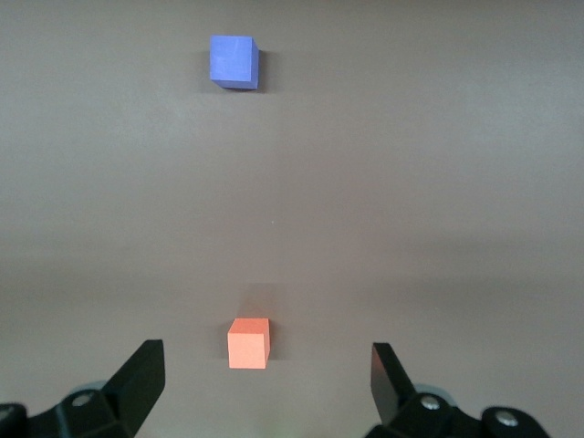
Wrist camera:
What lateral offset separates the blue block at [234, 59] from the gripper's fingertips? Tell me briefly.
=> Close to 7 cm left.
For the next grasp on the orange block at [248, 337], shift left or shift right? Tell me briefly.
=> I'd say left.
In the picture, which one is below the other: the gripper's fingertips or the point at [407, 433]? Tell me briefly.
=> The point at [407, 433] appears below the gripper's fingertips in the picture.
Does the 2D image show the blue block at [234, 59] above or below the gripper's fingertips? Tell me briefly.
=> The blue block at [234, 59] appears above the gripper's fingertips in the 2D image.
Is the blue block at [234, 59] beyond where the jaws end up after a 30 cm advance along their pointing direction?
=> Yes.
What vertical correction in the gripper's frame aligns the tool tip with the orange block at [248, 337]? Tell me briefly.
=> It's 18 cm down in the gripper's frame.
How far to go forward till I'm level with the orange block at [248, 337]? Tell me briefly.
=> Around 40 cm to go.
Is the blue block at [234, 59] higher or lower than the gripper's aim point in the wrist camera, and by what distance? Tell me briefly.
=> It's 25 cm up.
